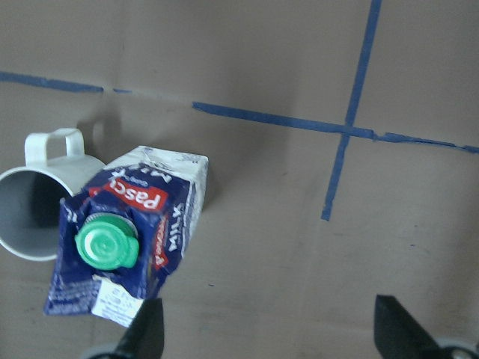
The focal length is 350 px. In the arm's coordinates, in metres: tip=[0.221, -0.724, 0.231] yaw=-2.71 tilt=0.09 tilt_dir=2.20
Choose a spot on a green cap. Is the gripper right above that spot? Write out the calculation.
Green cap: at (107, 242)
Where the gripper would land: (250, 194)
Gap right in the picture: about -0.090 m
Gap up in the picture: about 0.015 m (measured parallel to the ground, though from here the point appears below the landing spot)
Picture right, in the arm's axes = (cos(yaw), sin(yaw)) = (cos(-2.71), sin(-2.71)) = (-0.908, -0.418)
Picture up, in the arm's axes = (-sin(yaw), cos(yaw)) = (0.418, -0.908)
Move = gap right * picture right + gap up * picture up = -0.090 * (-0.908, -0.418) + 0.015 * (0.418, -0.908) = (0.088, 0.024) m
Target = tip + move = (0.221, -0.724) + (0.088, 0.024) = (0.309, -0.700) m
Distance to move = sqrt(0.088^2 + 0.024^2) = 0.091 m
Lined up (within 0.02 m)? 0.091 >= 0.02, so no
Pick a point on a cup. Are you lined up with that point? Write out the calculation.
Cup: at (34, 187)
Where the gripper would land: (250, 194)
Gap right in the picture: about -0.206 m
Gap up in the picture: about 0.024 m
Picture right, in the arm's axes = (cos(yaw), sin(yaw)) = (cos(-2.71), sin(-2.71)) = (-0.908, -0.418)
Picture up, in the arm's axes = (-sin(yaw), cos(yaw)) = (0.418, -0.908)
Move = gap right * picture right + gap up * picture up = -0.206 * (-0.908, -0.418) + 0.024 * (0.418, -0.908) = (0.197, 0.064) m
Target = tip + move = (0.221, -0.724) + (0.197, 0.064) = (0.418, -0.660) m
Distance to move = sqrt(0.197^2 + 0.064^2) = 0.207 m
Lined up (within 0.02 m)? 0.207 >= 0.02, so no
